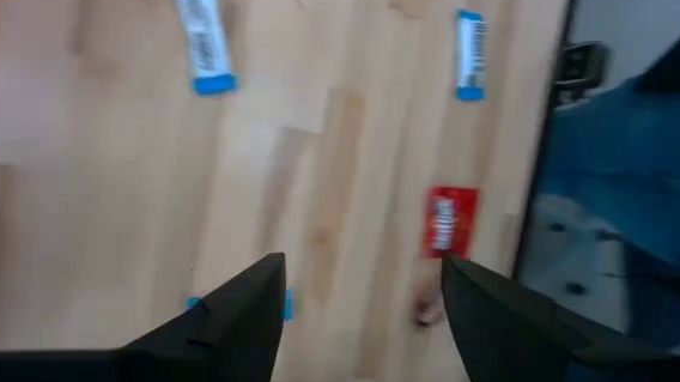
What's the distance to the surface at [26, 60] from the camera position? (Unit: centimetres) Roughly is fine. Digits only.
30
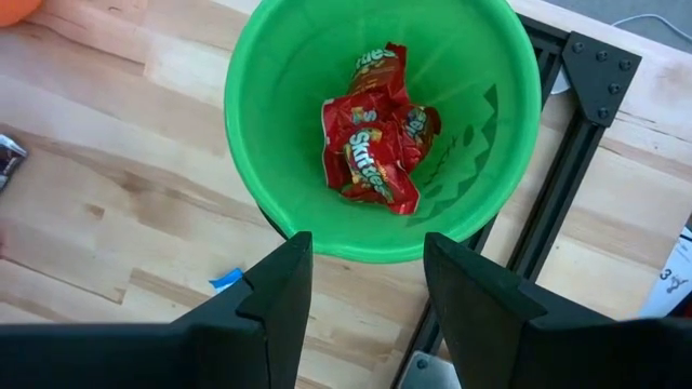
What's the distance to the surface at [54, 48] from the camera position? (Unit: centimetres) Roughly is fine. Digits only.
33
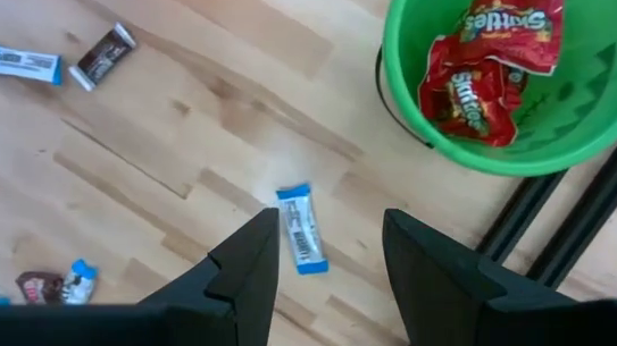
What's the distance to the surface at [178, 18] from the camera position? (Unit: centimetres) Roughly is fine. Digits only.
38
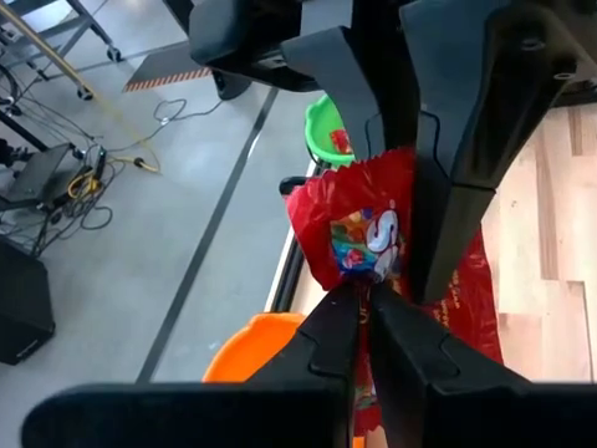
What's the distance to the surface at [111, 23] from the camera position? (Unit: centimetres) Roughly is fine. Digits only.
476
